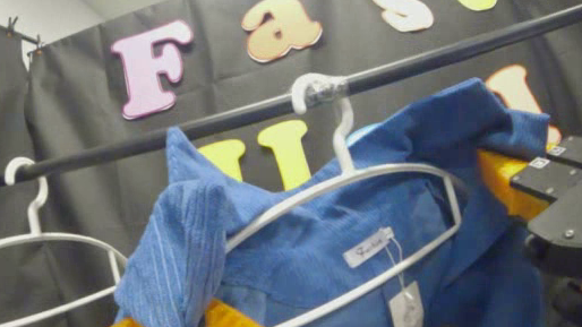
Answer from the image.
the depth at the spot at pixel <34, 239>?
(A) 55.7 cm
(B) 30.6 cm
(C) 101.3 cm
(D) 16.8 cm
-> (B)
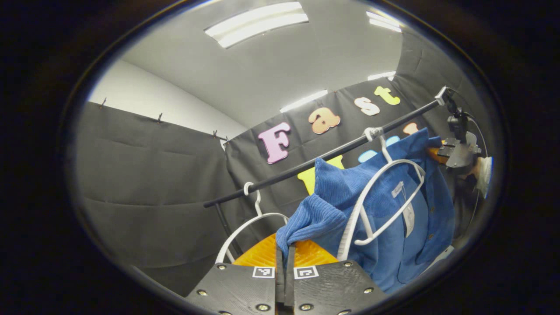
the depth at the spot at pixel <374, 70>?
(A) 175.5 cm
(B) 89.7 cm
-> (A)
